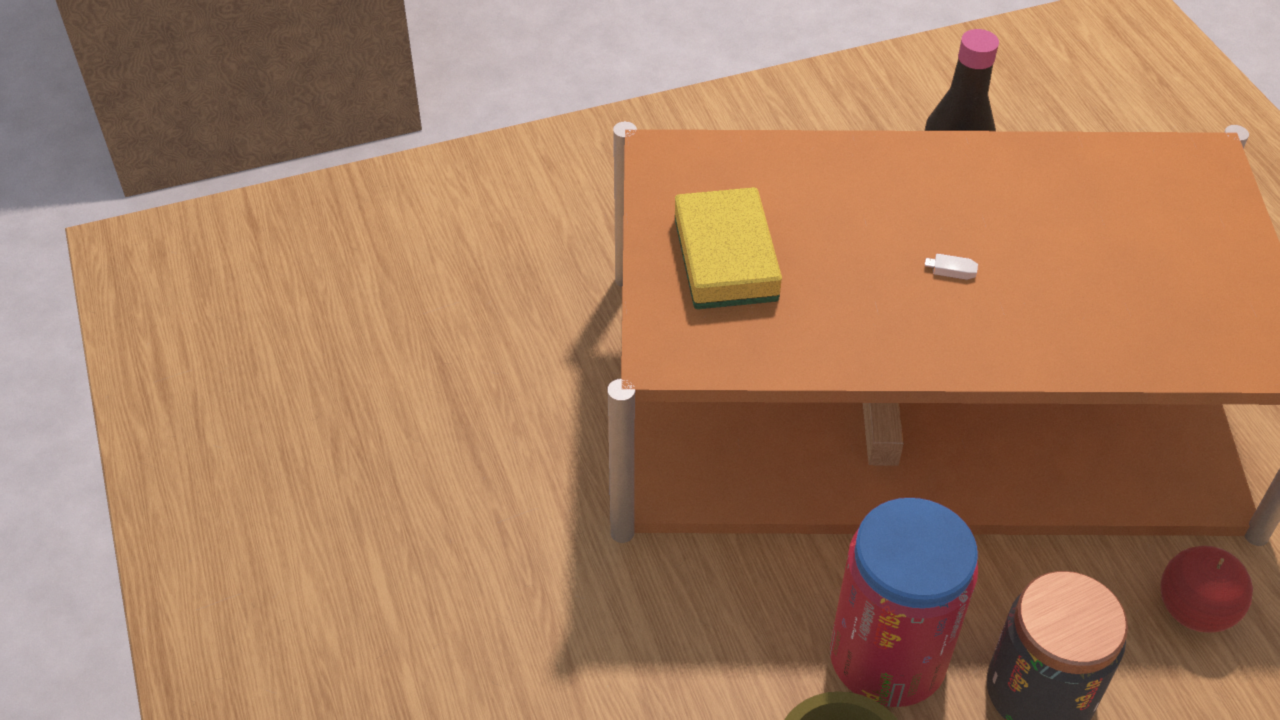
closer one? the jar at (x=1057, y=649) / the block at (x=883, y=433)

jar

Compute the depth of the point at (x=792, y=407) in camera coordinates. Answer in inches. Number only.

48.6

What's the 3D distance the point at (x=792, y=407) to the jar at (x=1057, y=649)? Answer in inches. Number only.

13.0

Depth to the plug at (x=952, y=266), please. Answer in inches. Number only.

43.3

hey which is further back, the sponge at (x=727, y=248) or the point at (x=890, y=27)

point at (x=890, y=27)

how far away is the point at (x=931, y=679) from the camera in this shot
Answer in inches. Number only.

41.3

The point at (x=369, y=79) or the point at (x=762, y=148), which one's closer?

point at (x=762, y=148)

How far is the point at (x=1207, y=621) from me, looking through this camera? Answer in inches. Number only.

42.6

